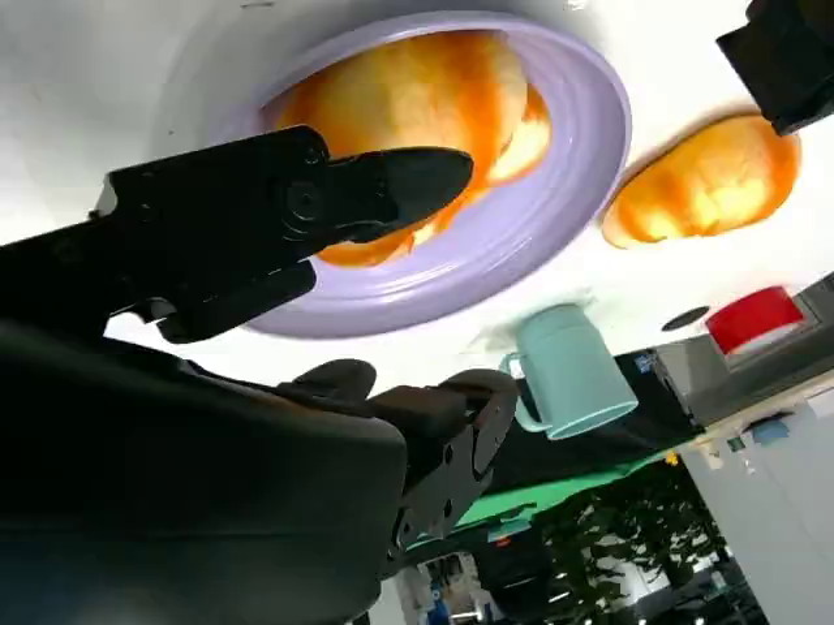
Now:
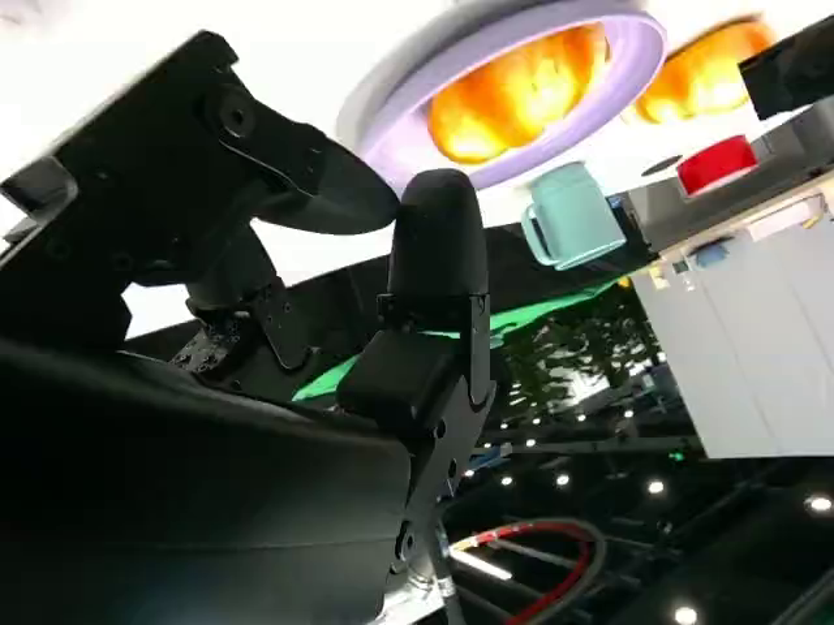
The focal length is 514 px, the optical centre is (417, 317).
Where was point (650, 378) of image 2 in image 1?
[721, 576]
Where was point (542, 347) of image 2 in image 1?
[587, 531]
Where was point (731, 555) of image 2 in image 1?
out of view
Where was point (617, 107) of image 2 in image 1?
[585, 212]
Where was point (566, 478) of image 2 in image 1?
out of view
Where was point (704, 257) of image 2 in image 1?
[762, 433]
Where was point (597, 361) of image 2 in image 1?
[652, 552]
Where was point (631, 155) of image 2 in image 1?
[641, 301]
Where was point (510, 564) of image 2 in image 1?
out of view
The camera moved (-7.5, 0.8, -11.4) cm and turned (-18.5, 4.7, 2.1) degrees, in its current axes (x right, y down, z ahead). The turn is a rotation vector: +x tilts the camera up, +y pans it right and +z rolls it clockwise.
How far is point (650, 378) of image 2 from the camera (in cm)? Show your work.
In image 1: (721, 576)
Lens distortion: small
Corrected for the turn = (721, 576) rotated by (18.5, -4.7, -2.1) degrees = (647, 377)
Parallax in x = 647 − 650 = -3 px, too small to triangulate
Estimated depth ≈ 504.2 cm
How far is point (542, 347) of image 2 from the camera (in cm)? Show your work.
In image 1: (587, 531)
Lens distortion: small
Corrected for the turn = (587, 531) rotated by (18.5, -4.7, -2.1) degrees = (535, 346)
Parallax in x = 535 − 542 = -7 px, too small to triangulate
Estimated depth ≈ 453.5 cm
